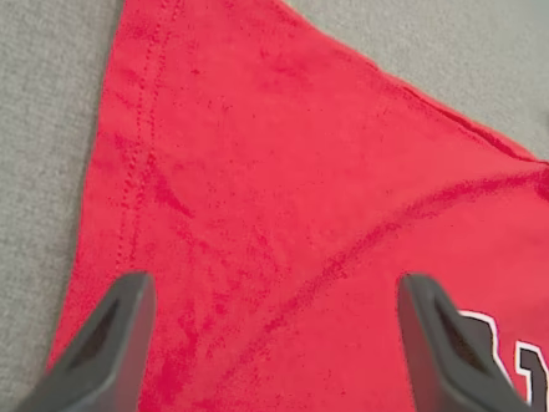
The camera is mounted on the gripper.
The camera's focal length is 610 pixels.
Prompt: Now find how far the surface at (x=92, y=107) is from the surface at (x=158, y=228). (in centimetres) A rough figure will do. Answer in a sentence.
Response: That's roughly 4cm.

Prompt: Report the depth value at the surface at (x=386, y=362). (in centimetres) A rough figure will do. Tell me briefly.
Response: 21cm.

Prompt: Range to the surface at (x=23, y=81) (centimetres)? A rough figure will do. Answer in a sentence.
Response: The depth is 17cm.

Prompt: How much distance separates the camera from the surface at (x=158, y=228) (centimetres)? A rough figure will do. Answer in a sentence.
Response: I'd estimate 18cm.

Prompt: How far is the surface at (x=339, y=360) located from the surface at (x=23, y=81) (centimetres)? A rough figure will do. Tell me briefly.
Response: Around 13cm, point to point.

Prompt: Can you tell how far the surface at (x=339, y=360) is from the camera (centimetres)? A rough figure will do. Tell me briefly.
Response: Roughly 20cm from the viewpoint.

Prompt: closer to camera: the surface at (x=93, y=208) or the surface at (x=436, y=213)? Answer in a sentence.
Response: The surface at (x=93, y=208) is closer to the camera.

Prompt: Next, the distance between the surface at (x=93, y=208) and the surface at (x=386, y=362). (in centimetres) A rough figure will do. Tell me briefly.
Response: Close to 11cm.

